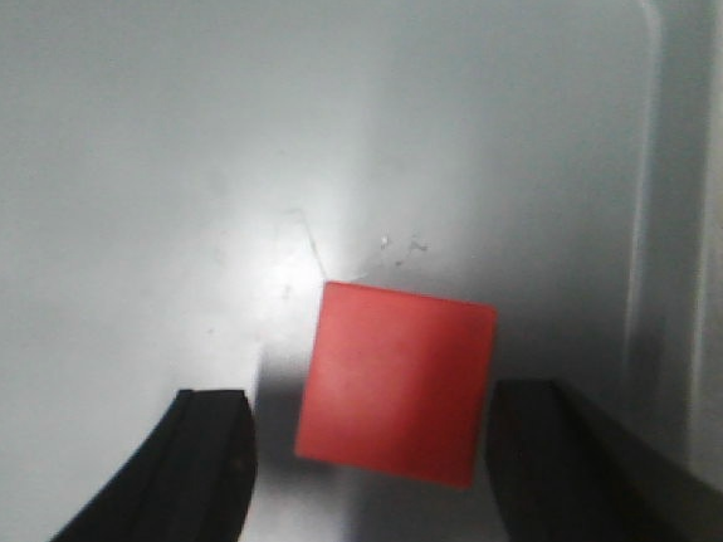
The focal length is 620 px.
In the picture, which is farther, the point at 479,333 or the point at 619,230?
the point at 619,230

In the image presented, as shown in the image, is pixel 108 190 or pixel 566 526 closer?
pixel 566 526

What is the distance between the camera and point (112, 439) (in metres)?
0.162

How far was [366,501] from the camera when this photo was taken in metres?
0.156

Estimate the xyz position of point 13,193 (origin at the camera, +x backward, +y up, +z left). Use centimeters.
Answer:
(-16.9, 2.1, 9.4)

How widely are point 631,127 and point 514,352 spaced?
0.210 feet

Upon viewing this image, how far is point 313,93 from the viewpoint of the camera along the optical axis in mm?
165

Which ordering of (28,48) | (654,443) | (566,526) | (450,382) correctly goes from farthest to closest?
(28,48) > (654,443) > (450,382) > (566,526)

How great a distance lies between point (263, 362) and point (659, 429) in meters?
0.097

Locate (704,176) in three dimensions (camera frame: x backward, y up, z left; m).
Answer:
(-0.154, 0.023, -0.084)

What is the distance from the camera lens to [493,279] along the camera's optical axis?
157mm

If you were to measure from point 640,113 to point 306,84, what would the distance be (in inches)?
3.38

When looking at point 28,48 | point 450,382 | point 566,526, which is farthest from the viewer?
point 28,48

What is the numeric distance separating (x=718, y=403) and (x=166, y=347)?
13.3 centimetres

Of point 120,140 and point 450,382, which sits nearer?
point 450,382

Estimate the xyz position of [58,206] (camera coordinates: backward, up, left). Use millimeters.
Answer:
(-168, 17, 81)

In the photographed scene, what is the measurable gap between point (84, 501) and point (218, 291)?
6.3 cm

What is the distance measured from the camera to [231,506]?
99 mm

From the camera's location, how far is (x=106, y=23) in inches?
6.73

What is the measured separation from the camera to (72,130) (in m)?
0.169

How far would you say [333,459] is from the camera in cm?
12.1

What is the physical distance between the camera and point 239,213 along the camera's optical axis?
0.537 feet

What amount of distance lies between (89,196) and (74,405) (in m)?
0.055
